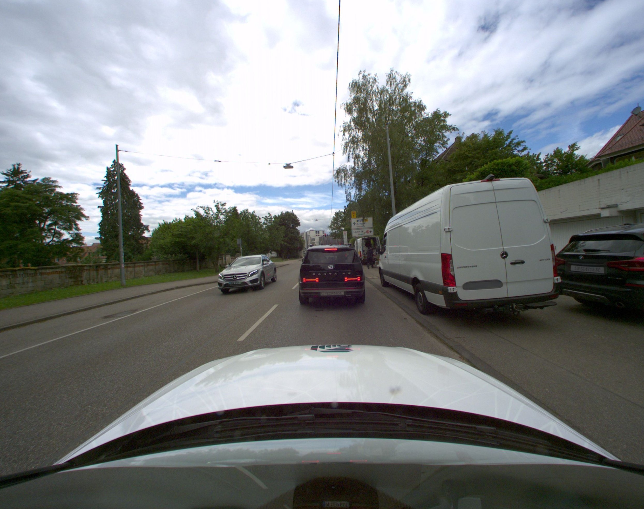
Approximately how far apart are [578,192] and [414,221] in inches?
318

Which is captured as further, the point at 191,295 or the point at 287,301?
the point at 191,295

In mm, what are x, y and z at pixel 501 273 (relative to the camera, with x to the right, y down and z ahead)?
(3075, 315, 4243)

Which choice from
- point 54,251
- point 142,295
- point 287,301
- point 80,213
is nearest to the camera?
point 287,301

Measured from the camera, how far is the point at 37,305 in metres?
10.1

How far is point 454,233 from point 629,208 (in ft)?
25.8

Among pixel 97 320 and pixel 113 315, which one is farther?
pixel 113 315

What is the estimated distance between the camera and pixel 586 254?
4.44 metres

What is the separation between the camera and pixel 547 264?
13.9ft

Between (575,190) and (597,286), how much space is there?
291 inches

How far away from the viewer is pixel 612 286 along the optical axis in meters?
4.07

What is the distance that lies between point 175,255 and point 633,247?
3302cm

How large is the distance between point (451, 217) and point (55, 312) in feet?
40.2

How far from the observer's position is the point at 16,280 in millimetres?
12556

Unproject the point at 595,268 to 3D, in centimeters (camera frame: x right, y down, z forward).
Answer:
(478, 24, 429)

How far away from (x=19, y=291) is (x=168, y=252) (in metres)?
15.9

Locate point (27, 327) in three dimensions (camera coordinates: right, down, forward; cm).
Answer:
(-812, 198, 720)

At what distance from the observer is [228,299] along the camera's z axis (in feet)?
29.7

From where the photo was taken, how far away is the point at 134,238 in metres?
46.6

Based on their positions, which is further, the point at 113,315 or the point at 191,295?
the point at 191,295

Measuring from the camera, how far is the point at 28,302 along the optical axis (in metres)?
10.4

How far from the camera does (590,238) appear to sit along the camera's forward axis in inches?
190

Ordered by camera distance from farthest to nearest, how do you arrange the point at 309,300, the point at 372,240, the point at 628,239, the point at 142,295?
the point at 372,240 → the point at 142,295 → the point at 309,300 → the point at 628,239
